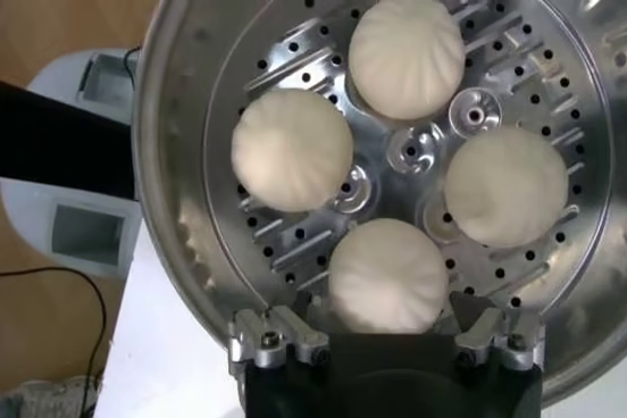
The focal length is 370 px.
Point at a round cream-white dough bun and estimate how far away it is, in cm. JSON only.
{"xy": [387, 273], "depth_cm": 23.2}
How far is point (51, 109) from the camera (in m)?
0.69
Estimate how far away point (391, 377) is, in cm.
13.6
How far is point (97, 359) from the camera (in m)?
1.12
